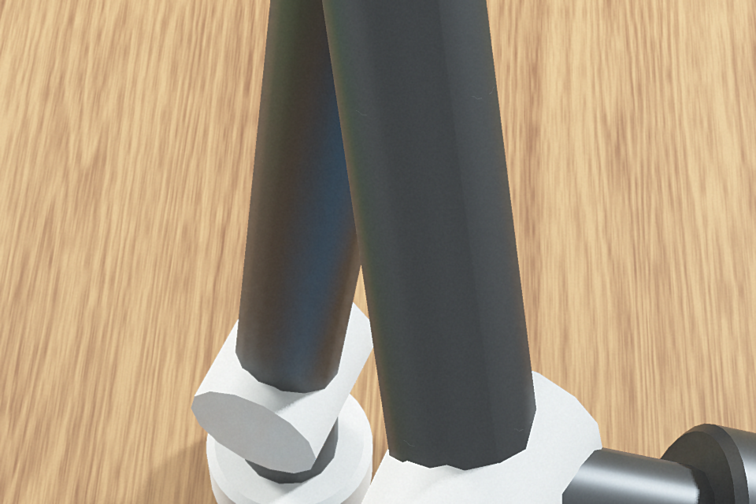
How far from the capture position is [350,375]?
0.767 m

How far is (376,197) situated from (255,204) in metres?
0.158

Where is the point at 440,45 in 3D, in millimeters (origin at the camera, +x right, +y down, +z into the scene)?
(17, -55, 472)

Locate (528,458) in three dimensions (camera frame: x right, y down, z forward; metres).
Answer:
(0.043, 0.060, 0.510)

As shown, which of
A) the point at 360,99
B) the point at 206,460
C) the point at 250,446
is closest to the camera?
the point at 360,99

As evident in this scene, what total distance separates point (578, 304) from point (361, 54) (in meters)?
0.456

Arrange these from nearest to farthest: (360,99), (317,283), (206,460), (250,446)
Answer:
(360,99), (317,283), (250,446), (206,460)

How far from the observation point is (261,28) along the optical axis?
3.319ft

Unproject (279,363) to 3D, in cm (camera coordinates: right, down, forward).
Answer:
(-4.0, 4.5, 71.8)

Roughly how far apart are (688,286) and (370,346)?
0.218 meters

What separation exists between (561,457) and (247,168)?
470 mm

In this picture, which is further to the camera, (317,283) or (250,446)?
(250,446)

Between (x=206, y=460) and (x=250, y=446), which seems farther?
(x=206, y=460)

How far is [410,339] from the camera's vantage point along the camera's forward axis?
1.628 ft

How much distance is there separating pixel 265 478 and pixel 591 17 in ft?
1.181

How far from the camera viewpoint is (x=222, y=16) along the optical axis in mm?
1016

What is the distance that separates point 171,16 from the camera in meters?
1.016

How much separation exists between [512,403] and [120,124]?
514 millimetres

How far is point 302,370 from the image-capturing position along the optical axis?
2.373ft

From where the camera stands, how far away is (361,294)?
2.998 ft

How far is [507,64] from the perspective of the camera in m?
0.999

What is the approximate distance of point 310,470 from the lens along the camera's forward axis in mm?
810
